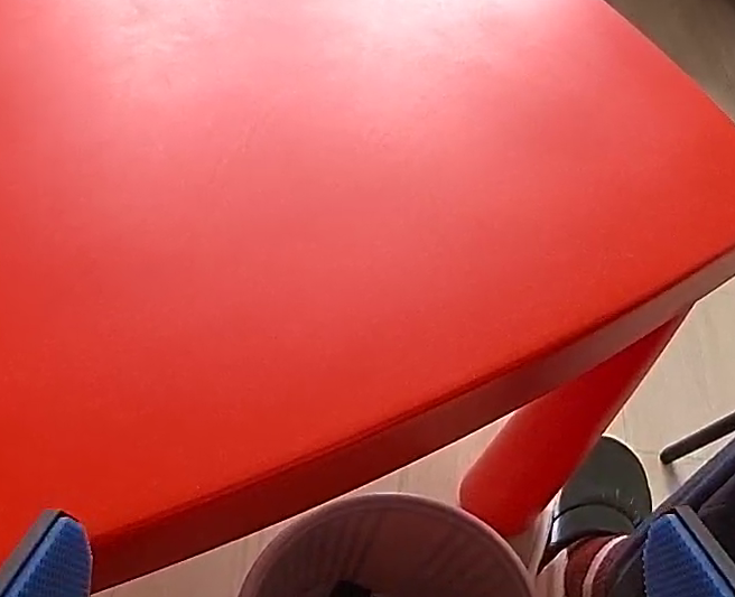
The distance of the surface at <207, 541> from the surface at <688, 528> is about 0.15 meters.
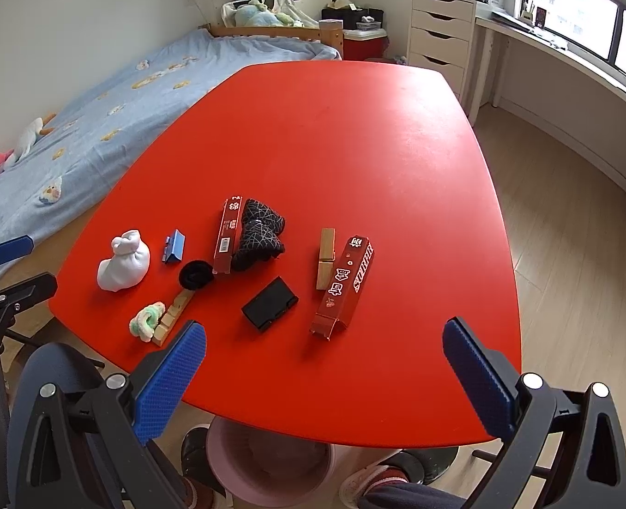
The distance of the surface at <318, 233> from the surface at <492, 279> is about 0.17 meters.
